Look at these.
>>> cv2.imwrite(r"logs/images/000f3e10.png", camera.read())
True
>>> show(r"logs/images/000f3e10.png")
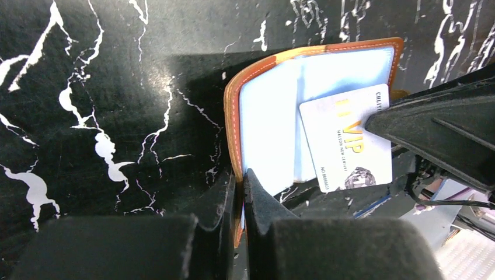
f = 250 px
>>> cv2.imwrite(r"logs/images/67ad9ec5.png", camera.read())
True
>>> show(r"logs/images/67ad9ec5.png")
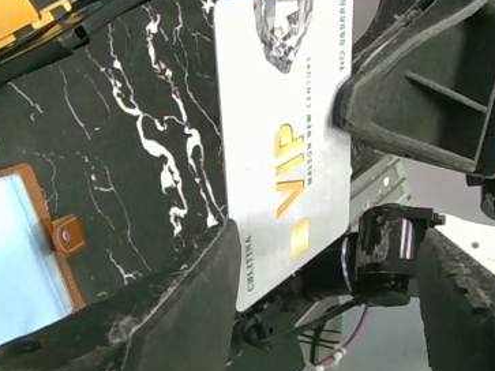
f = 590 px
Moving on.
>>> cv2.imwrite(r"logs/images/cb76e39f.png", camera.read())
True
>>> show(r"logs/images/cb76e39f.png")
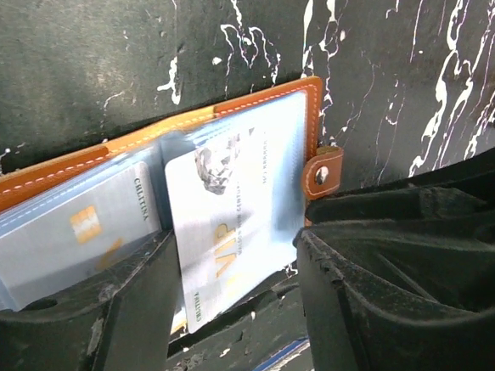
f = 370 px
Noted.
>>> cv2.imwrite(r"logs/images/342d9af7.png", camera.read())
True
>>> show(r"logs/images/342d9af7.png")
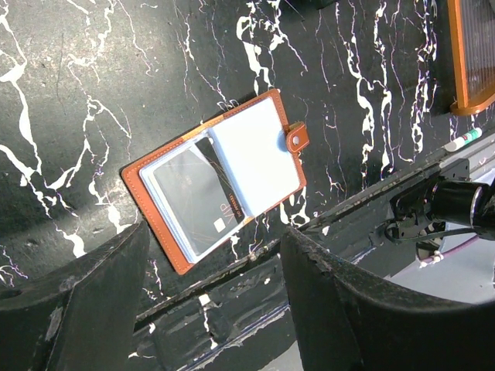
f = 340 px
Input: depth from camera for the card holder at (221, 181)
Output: about 28.8 cm
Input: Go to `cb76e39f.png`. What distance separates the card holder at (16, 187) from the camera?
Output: about 10.4 cm
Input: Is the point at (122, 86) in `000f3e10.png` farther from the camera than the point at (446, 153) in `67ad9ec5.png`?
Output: no
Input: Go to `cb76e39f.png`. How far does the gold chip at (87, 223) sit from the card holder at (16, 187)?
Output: about 2.3 cm
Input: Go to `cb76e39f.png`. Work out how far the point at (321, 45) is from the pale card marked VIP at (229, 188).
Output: about 8.0 cm
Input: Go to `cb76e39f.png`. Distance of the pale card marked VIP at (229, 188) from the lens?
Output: about 14.7 cm
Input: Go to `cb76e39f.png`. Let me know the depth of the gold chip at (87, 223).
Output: about 11.7 cm
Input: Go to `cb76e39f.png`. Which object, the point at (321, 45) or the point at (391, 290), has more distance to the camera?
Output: the point at (321, 45)
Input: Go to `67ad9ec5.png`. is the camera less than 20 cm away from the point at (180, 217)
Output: no
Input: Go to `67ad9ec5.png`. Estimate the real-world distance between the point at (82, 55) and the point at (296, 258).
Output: about 32.3 cm
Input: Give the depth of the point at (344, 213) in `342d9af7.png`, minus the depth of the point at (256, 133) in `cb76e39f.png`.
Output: 26.8 cm
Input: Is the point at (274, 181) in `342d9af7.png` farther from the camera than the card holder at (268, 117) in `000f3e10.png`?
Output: yes
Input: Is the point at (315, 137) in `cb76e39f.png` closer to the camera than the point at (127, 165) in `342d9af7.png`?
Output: yes
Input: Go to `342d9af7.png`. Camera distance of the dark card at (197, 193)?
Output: about 27.5 cm
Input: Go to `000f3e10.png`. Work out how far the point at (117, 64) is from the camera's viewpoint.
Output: about 11.0 cm
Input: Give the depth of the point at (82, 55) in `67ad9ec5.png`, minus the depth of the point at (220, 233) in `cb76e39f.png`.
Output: 29.1 cm
